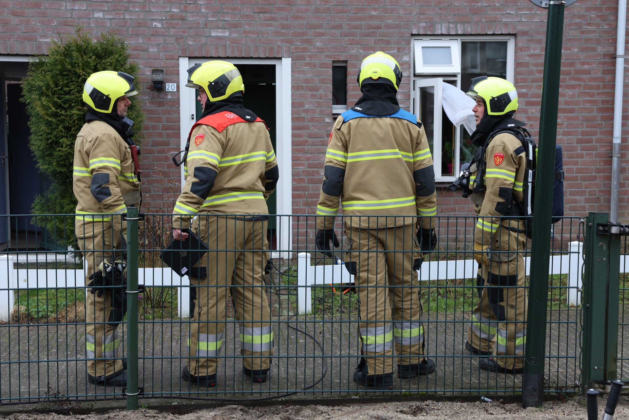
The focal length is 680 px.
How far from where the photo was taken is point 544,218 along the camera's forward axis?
3871 millimetres

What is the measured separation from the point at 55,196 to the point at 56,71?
1364 mm

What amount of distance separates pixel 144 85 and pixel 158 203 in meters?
1.43

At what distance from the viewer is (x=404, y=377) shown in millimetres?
4473

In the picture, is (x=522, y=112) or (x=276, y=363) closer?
(x=276, y=363)

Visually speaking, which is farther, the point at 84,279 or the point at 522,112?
the point at 522,112

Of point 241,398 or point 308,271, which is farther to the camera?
point 308,271

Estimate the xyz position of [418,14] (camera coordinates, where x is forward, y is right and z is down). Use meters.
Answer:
(8.41, 1.28, -2.40)

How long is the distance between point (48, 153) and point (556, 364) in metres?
5.52

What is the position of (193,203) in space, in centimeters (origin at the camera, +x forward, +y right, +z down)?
(414, -73, -4)

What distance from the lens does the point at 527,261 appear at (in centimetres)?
608

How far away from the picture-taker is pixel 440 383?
4387 millimetres

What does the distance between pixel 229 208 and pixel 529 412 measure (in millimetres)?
2181

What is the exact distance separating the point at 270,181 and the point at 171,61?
3.87m

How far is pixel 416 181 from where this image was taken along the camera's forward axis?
452 cm

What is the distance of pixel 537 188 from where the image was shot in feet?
12.7

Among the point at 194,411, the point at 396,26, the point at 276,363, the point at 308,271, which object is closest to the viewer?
the point at 194,411

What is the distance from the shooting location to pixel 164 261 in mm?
4008

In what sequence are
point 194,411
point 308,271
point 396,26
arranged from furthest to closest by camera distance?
point 396,26 > point 308,271 > point 194,411

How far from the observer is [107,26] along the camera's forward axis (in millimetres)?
8055

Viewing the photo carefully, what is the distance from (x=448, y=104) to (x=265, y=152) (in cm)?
442

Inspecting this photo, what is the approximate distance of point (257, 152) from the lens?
4.50 meters

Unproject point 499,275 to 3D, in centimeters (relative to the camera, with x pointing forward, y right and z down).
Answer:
(387, 105, 37)
